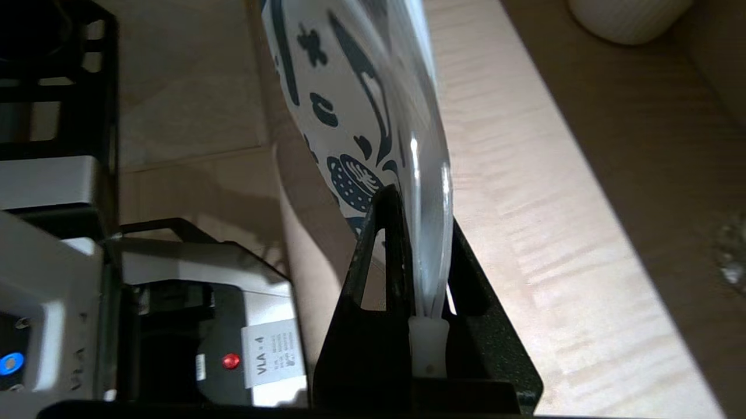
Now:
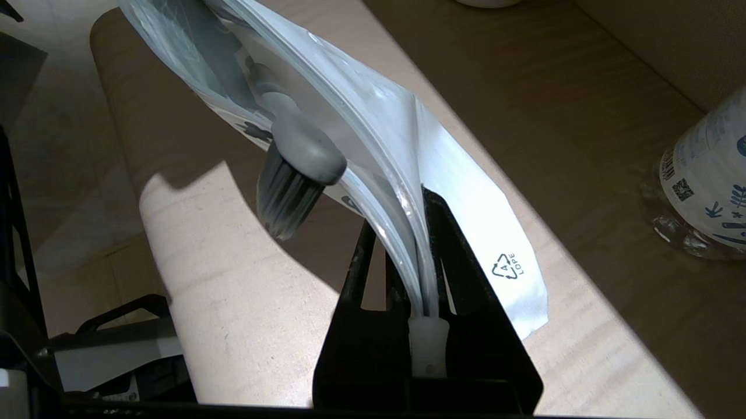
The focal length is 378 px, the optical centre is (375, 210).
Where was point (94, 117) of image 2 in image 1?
[156, 37]
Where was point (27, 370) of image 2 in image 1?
[104, 247]
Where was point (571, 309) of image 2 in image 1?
[638, 316]
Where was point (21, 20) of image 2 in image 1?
out of view
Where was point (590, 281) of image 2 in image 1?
[659, 297]
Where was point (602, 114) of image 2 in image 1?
[694, 163]
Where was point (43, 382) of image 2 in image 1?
[112, 262]
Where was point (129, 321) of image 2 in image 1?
[154, 237]
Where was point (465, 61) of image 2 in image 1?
[584, 83]
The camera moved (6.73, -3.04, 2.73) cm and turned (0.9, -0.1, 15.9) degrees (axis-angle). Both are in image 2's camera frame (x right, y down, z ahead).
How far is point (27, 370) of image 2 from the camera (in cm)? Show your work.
Same point in image 1: (104, 247)
Lens distortion: small
Without the rotation = (104, 247) rotated by (-0.9, 0.1, -15.9) degrees = (125, 326)
Parallax in x = 125 - 27 = 98 px
Pixels from centre = 125 - 375 = -250 px
Depth = (focal length * move right - pixels from centre * move ahead) / parallax = (378 * 6.73 - (-250) * 2.73) / 98 = (2543.94 - (-682.5)) / 98 = 3226.44 / 98 = 32.9 cm
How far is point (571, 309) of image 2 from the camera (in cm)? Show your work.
Same point in image 1: (638, 316)
Lens distortion: small
Without the rotation = (638, 316) rotated by (-0.9, 0.1, -15.9) degrees = (660, 246)
Parallax in x = 660 - 571 = 89 px
Pixels from centre = 660 - 375 = 285 px
Depth = (focal length * move right - pixels from centre * move ahead) / parallax = (378 * 6.73 - 285 * 2.73) / 89 = (2543.94 - 778.05) / 89 = 1765.89 / 89 = 19.8 cm
